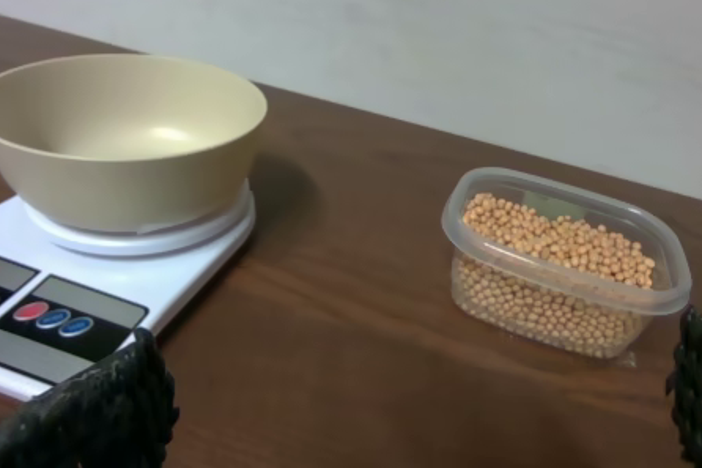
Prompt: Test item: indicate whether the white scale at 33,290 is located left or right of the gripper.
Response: Left.

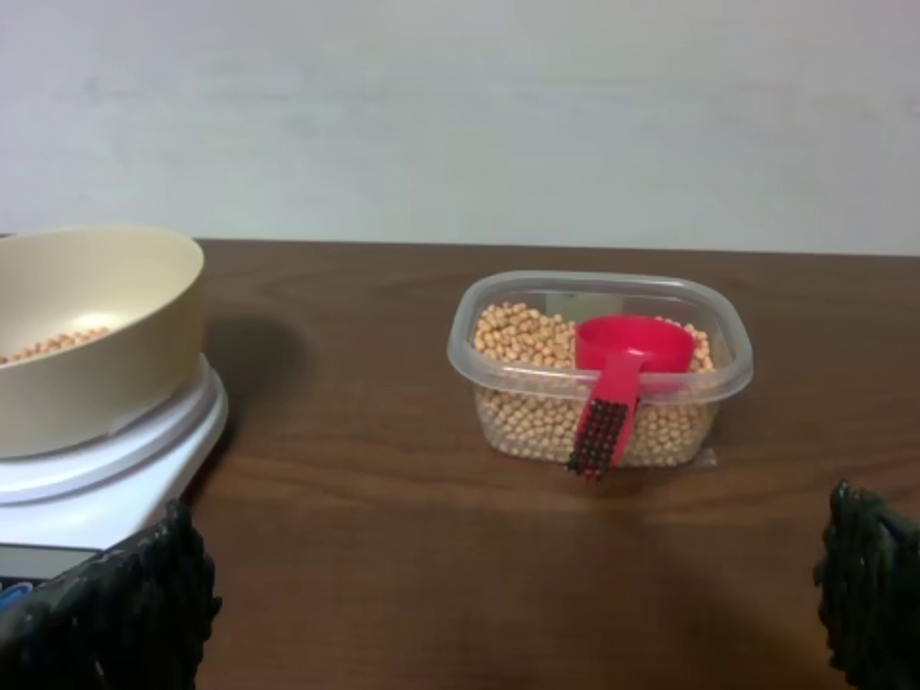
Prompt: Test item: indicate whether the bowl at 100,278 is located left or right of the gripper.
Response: Left.

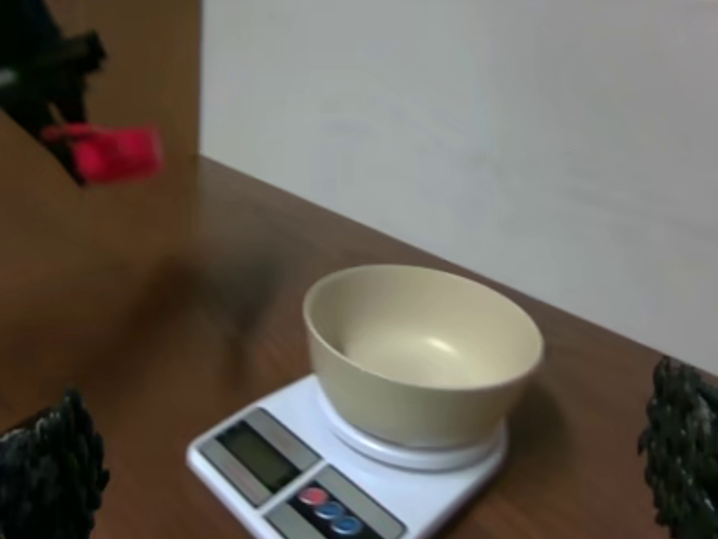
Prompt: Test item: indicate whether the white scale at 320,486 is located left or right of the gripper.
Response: Left.

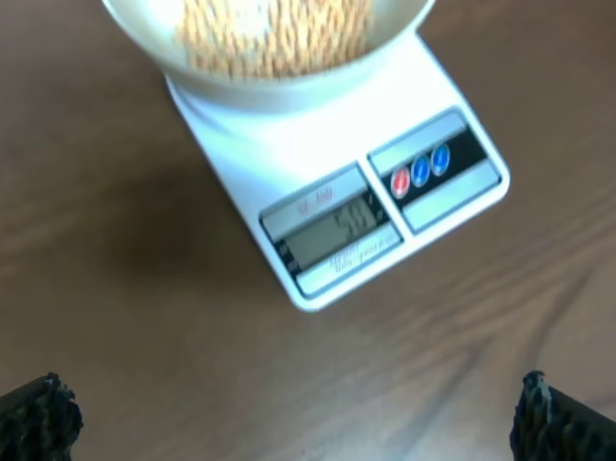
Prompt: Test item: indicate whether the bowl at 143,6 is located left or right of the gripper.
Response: Left.

